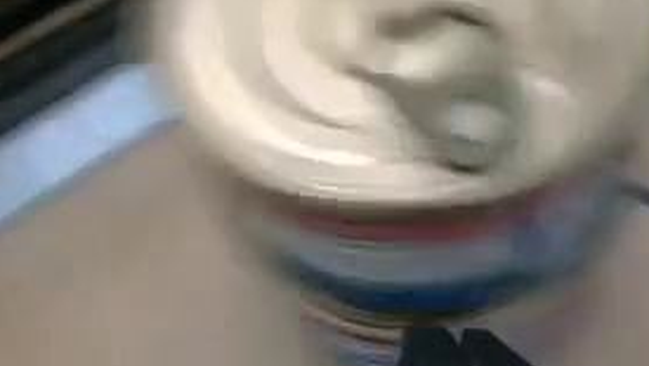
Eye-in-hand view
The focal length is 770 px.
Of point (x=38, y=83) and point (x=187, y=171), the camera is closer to point (x=187, y=171).
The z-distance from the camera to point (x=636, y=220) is 18 centimeters.
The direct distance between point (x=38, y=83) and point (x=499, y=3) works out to 37 centimeters.
